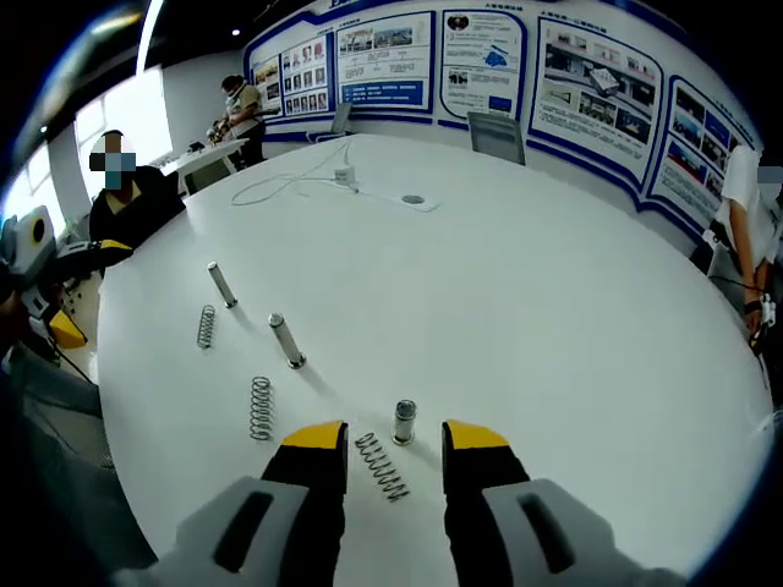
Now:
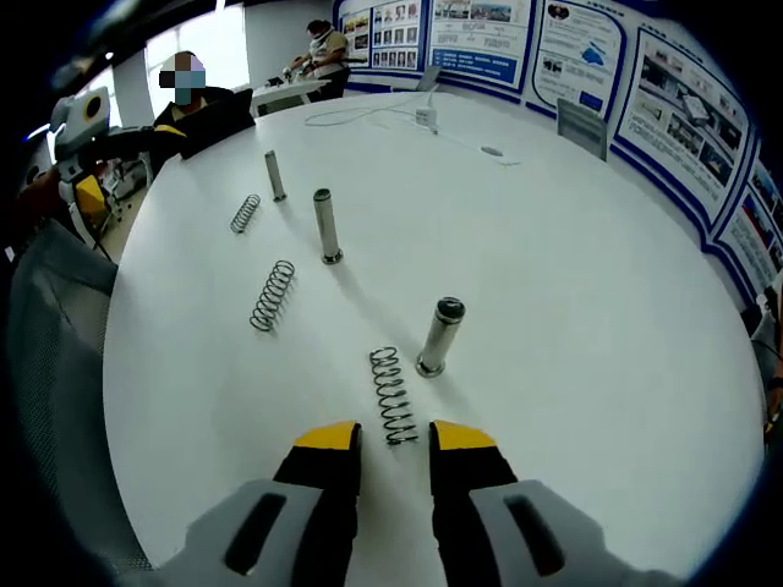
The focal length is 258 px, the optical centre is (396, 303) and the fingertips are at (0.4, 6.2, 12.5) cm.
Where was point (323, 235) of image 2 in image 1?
[284, 347]
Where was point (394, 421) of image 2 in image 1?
[388, 485]
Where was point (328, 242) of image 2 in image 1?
[290, 352]
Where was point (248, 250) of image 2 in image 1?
[220, 364]
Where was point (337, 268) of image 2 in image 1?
[303, 370]
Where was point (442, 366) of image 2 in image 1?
[412, 435]
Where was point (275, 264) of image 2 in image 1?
[253, 381]
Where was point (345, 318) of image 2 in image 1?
[325, 415]
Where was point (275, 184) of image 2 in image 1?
[224, 291]
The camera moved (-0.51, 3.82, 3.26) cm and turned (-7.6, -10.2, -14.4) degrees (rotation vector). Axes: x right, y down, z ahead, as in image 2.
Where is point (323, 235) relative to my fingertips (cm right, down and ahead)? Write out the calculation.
Match in image 1: (284, 347)
Lens distortion: too large to triangulate
Depth ≈ 16.8 cm
Right of the camera ≈ -5.0 cm
Down from the camera ≈ -4.6 cm
From the fingertips = (right, down, depth) − fingertips = (-5.0, -4.6, 16.8) − (0.4, 6.2, 12.5) = (-5.4, -10.8, 4.3) cm
Between the fingers? no
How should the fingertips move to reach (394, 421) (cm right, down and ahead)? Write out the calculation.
Match in image 1: (388, 485)
Lens distortion: too large to triangulate
Depth ≈ 12.4 cm
Right of the camera ≈ -0.1 cm
Down from the camera ≈ 6.2 cm
From the fingertips = (right, down, depth) − fingertips = (-0.1, 6.2, 12.4) − (0.4, 6.2, 12.5) = (-0.5, 0.0, -0.1) cm
Between the fingers? yes
